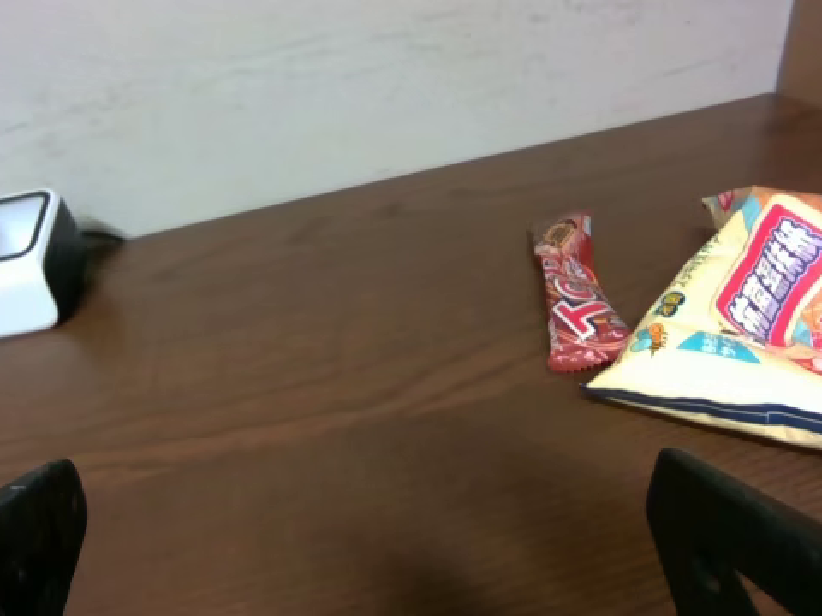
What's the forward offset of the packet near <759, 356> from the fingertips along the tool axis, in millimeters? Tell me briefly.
Close to 154 mm.
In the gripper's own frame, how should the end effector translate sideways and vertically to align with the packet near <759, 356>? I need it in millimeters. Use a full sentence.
Move the gripper 187 mm to the right and 57 mm down.
